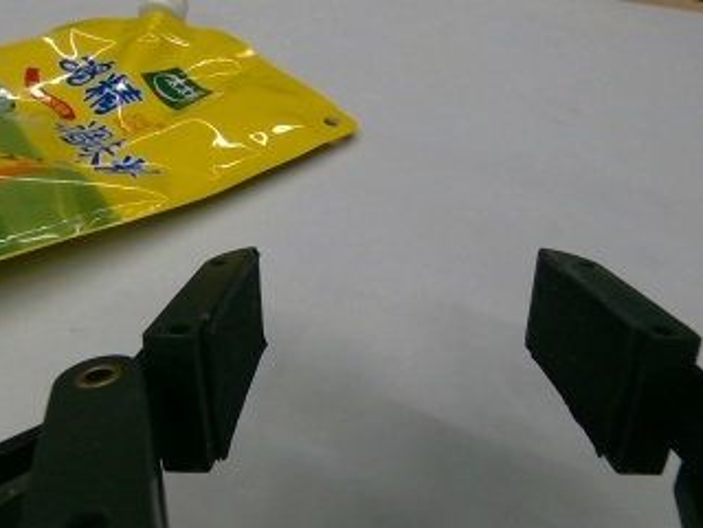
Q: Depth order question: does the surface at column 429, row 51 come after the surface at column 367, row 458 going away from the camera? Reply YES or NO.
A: YES
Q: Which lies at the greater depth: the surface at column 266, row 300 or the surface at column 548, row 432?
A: Looks like the surface at column 266, row 300.
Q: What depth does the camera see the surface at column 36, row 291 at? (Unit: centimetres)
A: It's 13.9 cm away.
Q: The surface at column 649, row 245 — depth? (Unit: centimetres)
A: 16.1 cm.
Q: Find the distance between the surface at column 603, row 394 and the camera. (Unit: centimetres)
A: Roughly 7.4 cm.
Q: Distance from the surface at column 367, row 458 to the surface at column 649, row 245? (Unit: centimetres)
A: ~12.1 cm
